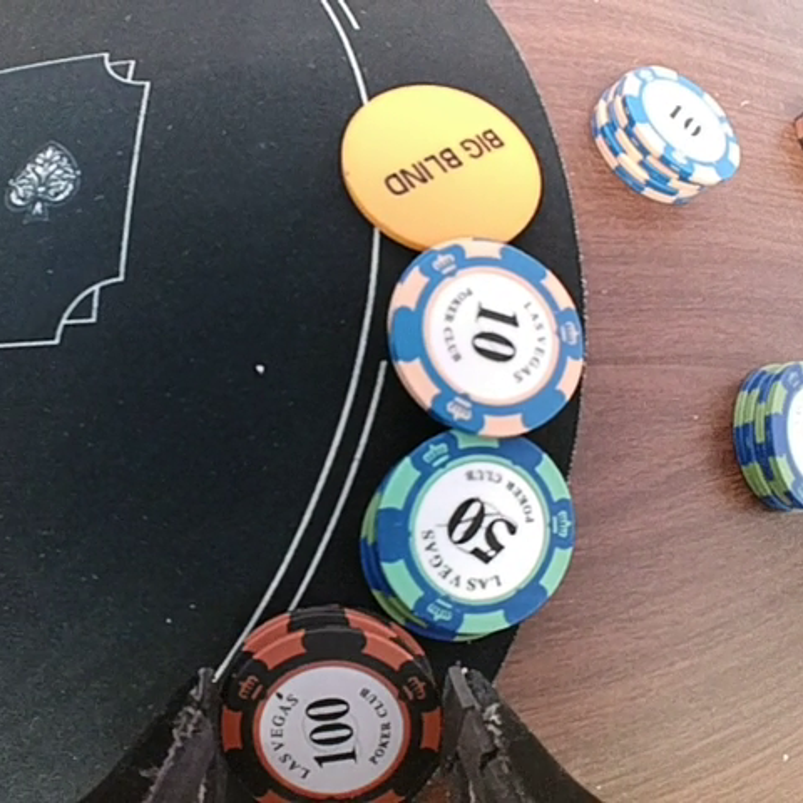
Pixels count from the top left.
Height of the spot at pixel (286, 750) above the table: 0.018 m
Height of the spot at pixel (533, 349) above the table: 0.016 m
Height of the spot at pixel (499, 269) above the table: 0.016 m
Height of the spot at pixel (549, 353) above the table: 0.016 m
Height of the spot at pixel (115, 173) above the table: 0.000 m
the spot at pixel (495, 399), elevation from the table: 0.016 m
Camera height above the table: 0.115 m
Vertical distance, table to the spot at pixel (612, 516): 0.000 m
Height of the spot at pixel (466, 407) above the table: 0.016 m
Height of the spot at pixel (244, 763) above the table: 0.018 m
